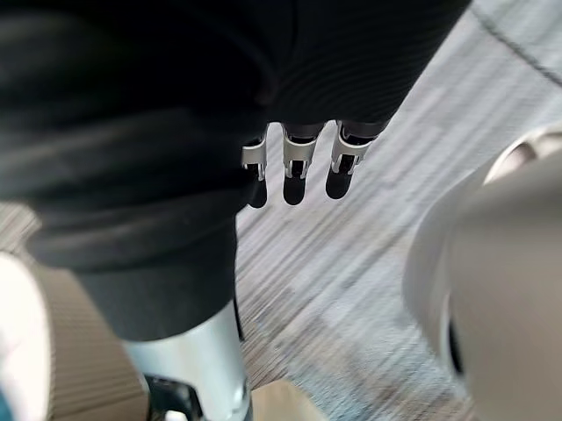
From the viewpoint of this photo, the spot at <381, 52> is 2.5 inches away.
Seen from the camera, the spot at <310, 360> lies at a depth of 22.2 inches.
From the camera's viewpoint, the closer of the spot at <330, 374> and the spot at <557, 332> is the spot at <557, 332>.
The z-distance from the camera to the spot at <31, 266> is 23.1 inches.
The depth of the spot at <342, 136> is 5.0 inches.
